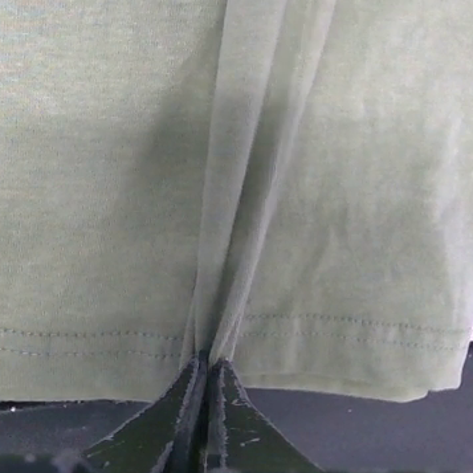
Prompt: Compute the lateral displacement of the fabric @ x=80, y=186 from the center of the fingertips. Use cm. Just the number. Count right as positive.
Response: -3.6

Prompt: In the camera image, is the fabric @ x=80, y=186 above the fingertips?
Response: yes

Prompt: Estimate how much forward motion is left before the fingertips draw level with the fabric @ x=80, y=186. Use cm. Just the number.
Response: 3.4

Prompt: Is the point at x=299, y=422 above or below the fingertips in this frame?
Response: below

